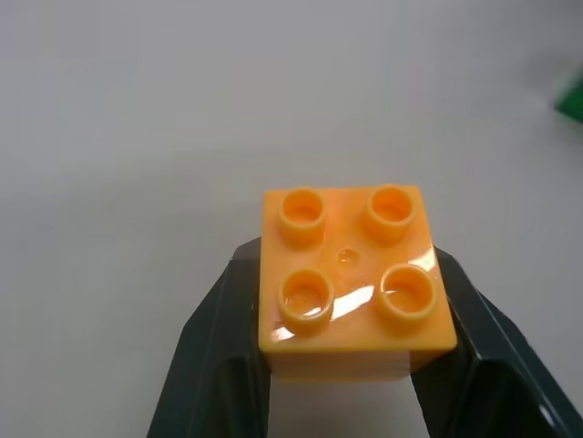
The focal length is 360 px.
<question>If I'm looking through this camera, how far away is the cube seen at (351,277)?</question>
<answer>67 mm</answer>
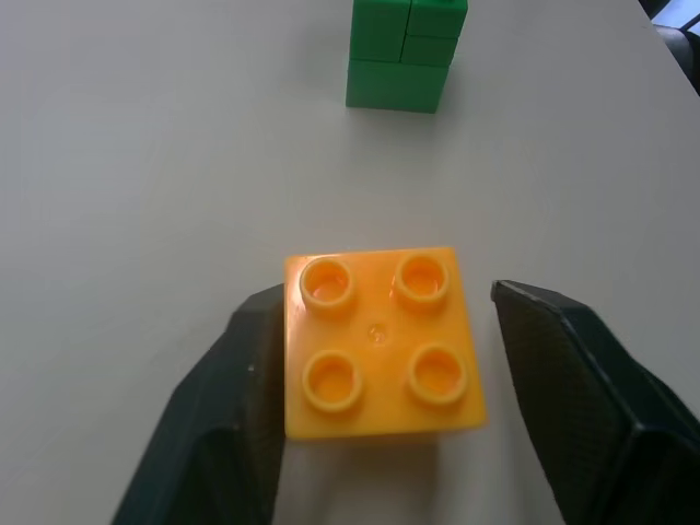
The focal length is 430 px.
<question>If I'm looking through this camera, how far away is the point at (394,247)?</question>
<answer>119 mm</answer>
